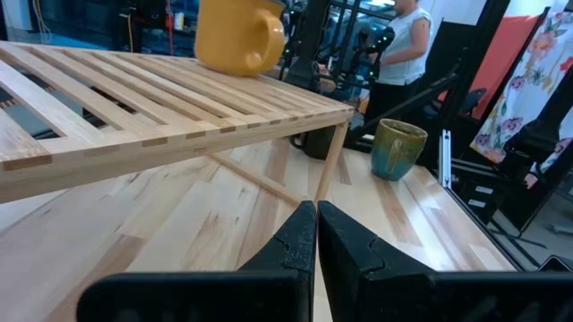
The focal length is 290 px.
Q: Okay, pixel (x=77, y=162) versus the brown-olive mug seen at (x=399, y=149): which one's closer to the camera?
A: Pixel (x=77, y=162).
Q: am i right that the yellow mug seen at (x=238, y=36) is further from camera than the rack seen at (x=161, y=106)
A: Yes.
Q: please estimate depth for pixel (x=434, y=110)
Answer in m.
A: Approx. 0.822 metres.
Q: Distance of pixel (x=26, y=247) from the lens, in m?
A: Approx. 0.276 metres.
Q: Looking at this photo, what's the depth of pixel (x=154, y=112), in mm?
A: Approx. 200 millimetres.
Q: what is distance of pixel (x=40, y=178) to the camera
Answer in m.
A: Approx. 0.120 metres.
